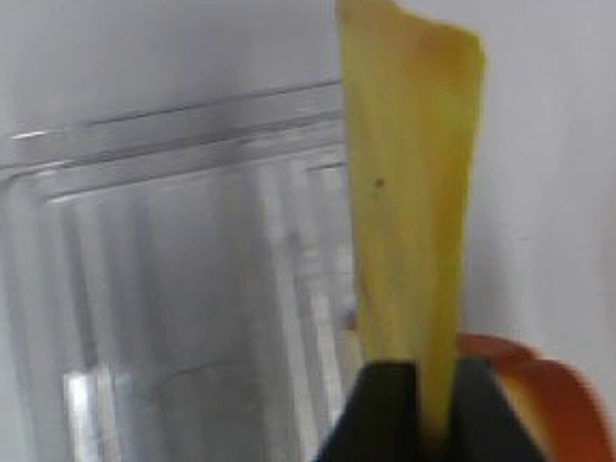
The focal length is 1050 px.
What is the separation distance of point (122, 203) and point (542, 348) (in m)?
0.159

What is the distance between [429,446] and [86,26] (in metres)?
0.290

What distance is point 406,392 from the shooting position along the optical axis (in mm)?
108

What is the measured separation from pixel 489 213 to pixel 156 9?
0.456ft

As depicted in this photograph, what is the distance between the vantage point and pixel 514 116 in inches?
15.13

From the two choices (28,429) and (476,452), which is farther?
(28,429)

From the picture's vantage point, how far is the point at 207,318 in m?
0.369

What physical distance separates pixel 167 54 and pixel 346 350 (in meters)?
0.120

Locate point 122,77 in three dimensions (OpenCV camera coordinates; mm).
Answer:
(-63, -53, 366)

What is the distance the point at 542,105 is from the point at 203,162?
5.00 inches

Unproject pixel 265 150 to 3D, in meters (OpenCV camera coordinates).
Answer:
(-0.015, -0.029, 0.371)

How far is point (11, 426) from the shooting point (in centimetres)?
36.0

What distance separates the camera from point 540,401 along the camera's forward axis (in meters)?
0.255

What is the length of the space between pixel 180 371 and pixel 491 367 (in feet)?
0.442

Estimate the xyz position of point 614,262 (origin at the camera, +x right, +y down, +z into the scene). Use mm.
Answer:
(116, 12, 389)

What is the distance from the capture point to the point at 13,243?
360 mm

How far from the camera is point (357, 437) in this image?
99 mm

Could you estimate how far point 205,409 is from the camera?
0.368 m

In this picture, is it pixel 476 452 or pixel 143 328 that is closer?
pixel 476 452

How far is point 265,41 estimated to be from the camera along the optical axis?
372 millimetres
